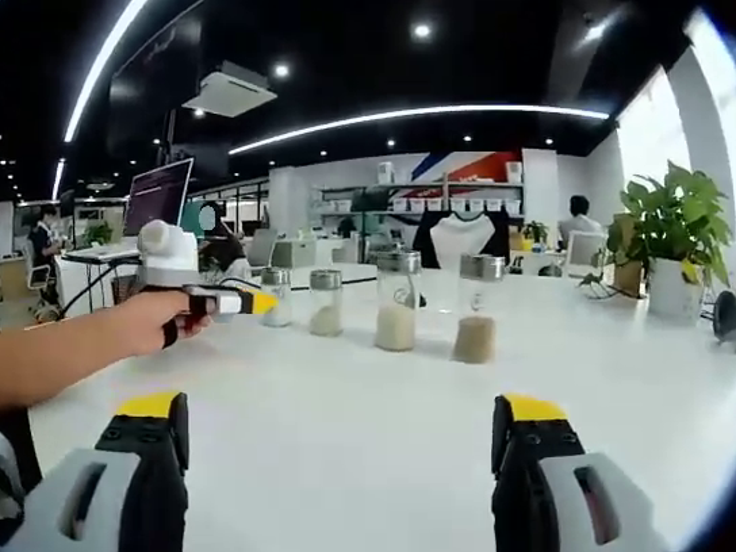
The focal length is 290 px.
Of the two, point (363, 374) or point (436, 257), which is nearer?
point (363, 374)

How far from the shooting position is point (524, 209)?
14.026ft

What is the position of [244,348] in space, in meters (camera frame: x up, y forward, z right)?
(-0.094, 0.338, -0.158)

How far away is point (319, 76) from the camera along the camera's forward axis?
2.950 metres

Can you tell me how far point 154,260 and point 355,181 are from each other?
573.9 centimetres

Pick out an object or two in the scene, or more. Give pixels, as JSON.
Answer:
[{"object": "potted plant", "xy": [671, 237]}]

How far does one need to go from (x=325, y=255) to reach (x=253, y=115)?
262.1 centimetres

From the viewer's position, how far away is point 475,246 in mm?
1151

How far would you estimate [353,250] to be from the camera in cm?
446.8

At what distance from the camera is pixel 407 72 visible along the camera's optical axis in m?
2.894

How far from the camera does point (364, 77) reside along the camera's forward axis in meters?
3.047

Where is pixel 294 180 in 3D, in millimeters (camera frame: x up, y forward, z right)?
(2013, 5673, -1526)

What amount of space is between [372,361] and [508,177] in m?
5.067

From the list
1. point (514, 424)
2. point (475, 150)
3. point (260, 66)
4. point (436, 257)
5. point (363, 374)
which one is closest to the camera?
point (514, 424)

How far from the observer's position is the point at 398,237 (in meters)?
5.241

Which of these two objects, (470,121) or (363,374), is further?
(470,121)

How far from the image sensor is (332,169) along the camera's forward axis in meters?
5.738

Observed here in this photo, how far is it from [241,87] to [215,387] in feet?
10.742
